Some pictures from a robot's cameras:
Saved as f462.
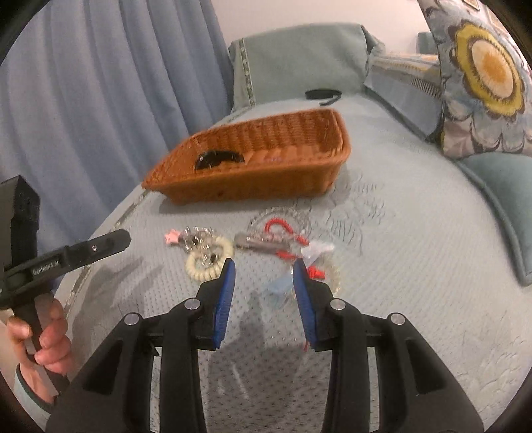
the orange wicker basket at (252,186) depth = 237 mm
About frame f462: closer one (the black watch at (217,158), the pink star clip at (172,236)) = the pink star clip
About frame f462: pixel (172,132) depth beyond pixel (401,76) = 315 mm
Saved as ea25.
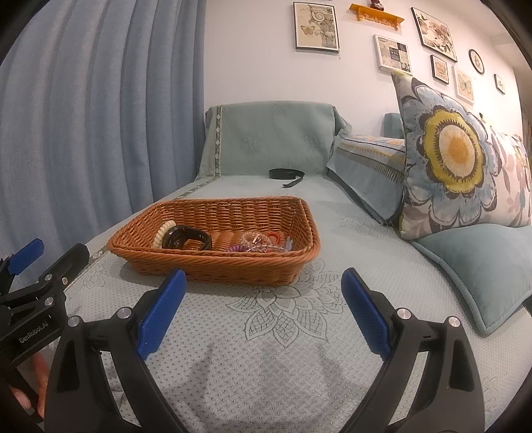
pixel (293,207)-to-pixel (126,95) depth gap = 204 mm
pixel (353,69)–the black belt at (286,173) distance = 937 mm
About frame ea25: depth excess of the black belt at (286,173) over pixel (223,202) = 659 mm
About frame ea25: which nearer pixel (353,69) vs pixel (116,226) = pixel (116,226)
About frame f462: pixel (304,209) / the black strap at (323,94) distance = 878 mm
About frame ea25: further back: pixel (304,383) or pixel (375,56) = pixel (375,56)
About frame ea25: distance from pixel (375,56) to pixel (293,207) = 1499 mm
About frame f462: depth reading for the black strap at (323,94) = 843 mm
